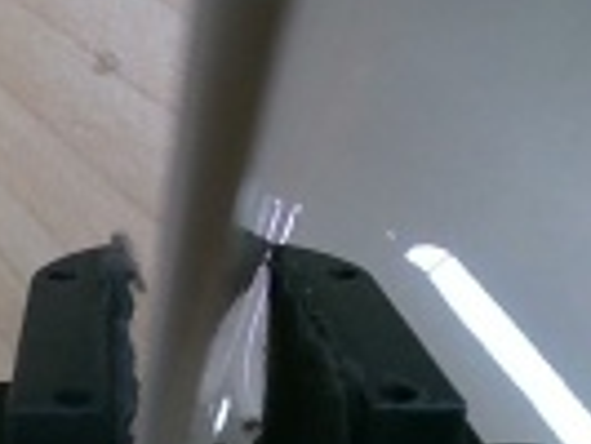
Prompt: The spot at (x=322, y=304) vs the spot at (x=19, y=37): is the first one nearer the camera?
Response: yep

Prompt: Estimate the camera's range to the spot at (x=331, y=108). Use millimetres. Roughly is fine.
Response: around 145 millimeters

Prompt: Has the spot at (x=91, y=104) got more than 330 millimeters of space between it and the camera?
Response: nope

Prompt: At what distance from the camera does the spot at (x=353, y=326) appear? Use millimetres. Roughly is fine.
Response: around 86 millimeters

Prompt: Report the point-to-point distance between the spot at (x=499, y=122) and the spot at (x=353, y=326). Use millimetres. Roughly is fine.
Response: around 71 millimeters

